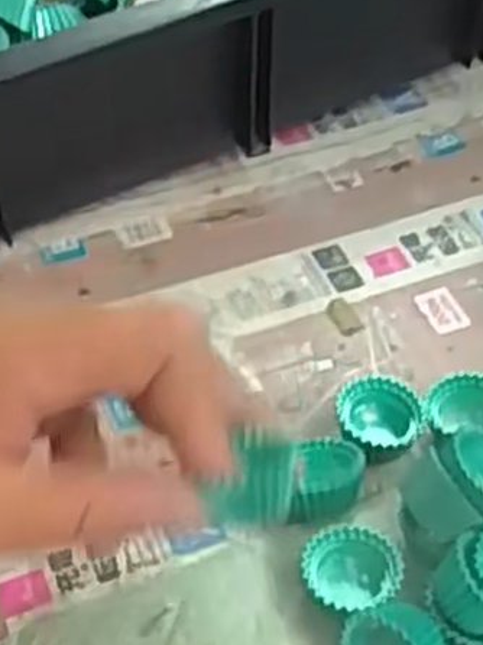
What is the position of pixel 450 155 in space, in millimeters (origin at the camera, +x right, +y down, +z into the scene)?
(99, -79, 526)

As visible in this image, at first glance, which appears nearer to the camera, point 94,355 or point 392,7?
point 94,355

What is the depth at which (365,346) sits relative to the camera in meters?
0.44

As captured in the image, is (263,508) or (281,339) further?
(281,339)

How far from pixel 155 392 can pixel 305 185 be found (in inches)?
9.76

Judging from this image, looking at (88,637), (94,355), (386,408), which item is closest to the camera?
(94,355)

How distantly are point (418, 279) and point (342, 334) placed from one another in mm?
46

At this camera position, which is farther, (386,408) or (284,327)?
(284,327)

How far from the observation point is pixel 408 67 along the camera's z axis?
542 mm

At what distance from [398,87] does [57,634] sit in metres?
0.33

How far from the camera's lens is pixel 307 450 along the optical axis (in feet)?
1.27

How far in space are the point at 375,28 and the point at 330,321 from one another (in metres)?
0.14

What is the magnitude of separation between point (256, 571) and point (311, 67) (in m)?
0.24

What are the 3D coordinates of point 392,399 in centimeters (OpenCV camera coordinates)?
(5.6, 2.9, 40.5)

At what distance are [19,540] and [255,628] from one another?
0.10m

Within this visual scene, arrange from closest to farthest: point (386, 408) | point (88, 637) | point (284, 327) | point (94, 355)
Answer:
1. point (94, 355)
2. point (88, 637)
3. point (386, 408)
4. point (284, 327)

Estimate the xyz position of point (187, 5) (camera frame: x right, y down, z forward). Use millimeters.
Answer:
(-21, -121, 430)

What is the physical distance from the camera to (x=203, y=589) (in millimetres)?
360

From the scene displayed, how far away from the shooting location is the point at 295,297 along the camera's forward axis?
460 mm

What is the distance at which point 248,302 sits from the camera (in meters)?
0.46

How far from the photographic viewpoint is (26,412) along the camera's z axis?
27.5 cm

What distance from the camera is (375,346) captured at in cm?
44.1

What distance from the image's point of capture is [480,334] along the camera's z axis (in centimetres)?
44.6
